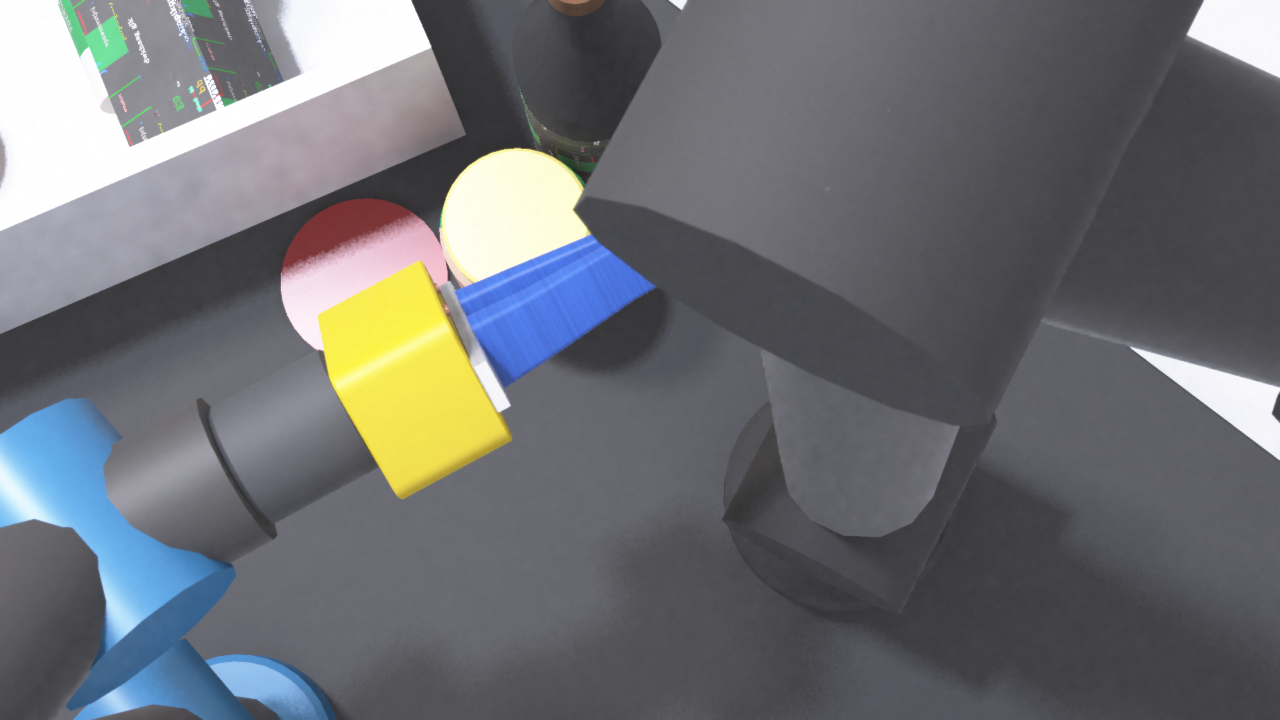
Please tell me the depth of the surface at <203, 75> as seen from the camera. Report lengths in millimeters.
approx. 1086 millimetres
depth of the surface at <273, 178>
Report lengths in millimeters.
approx. 1126 millimetres
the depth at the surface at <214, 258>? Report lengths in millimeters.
approx. 1192 millimetres
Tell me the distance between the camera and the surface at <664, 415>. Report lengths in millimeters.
approx. 1172 millimetres
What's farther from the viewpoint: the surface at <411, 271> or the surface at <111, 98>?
the surface at <111, 98>
